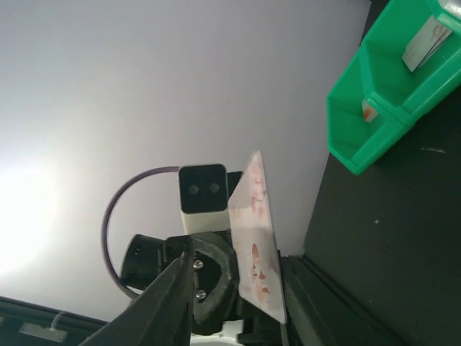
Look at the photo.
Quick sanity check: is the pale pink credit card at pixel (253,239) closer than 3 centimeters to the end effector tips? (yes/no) Yes.
